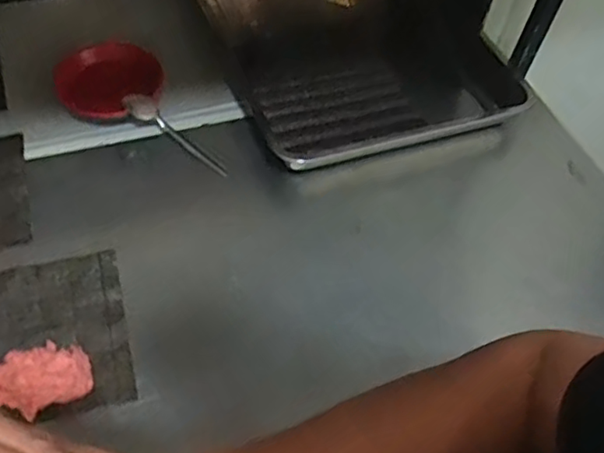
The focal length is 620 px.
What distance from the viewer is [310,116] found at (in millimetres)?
802

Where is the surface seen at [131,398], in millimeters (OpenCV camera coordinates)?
(-168, 169, 612)

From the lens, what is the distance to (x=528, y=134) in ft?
2.800

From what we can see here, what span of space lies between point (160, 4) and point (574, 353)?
881 millimetres

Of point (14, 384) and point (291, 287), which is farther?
point (291, 287)

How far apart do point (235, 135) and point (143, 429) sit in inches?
14.61

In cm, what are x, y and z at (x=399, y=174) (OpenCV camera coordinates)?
(12.9, -6.8, 81.8)

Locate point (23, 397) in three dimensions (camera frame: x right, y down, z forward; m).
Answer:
(-0.261, 0.160, 0.580)

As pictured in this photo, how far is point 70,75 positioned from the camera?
79.4 cm

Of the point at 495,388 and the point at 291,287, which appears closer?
the point at 495,388

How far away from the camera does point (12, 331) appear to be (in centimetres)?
64.6

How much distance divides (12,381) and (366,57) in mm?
801

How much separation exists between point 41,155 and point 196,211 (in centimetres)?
20.5

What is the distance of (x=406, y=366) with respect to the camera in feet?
2.147

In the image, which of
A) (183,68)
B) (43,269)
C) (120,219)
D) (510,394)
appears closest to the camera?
(510,394)

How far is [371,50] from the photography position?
111.0 centimetres

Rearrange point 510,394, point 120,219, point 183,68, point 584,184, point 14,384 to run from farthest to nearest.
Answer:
point 183,68
point 584,184
point 120,219
point 14,384
point 510,394

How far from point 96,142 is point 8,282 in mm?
212

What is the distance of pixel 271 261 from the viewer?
2.273 feet

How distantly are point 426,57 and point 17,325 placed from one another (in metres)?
0.735

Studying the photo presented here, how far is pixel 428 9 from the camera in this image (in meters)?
1.006

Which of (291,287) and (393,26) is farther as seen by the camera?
(393,26)

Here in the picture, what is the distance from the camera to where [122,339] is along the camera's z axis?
647 millimetres
